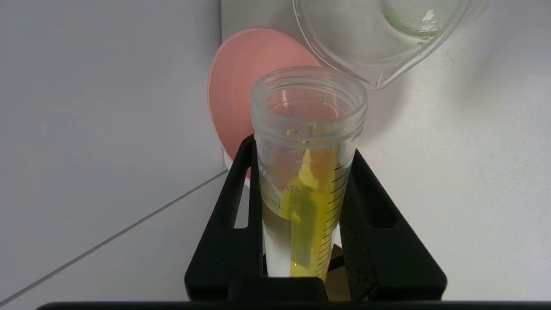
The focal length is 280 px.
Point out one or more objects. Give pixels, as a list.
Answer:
- yellow tube [308, 172]

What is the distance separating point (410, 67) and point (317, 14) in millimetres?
94

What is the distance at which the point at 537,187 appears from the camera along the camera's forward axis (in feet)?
0.659

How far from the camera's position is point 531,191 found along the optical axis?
0.670 ft

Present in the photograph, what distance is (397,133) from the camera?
25.1 cm

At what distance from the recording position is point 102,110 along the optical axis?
0.858 feet

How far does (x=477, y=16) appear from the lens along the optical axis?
18.4 cm

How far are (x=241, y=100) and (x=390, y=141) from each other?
6.00 inches

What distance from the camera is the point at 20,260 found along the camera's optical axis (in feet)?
0.852

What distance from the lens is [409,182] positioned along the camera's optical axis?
263 millimetres

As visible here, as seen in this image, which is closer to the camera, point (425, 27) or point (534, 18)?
point (534, 18)

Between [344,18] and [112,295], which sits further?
[112,295]

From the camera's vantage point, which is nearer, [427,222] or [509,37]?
[509,37]

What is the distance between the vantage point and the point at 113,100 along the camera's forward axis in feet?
0.869

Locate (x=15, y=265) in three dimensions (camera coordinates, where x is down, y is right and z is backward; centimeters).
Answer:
(10.5, -24.0, -25.8)

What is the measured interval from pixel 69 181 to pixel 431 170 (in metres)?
0.338

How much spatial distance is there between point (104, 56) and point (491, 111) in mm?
316

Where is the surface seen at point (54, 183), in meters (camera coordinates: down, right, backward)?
(0.029, -0.203, -0.256)
